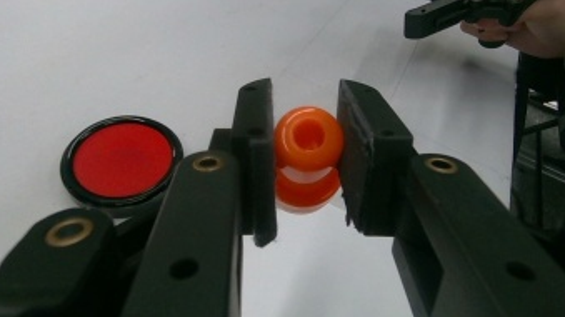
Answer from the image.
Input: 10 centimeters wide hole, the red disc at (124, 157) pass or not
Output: Yes
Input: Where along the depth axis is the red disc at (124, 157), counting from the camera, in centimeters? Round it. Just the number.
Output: 22
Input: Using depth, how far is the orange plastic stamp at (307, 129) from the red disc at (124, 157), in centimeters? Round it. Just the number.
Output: 15
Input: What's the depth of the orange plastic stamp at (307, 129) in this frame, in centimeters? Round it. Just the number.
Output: 11
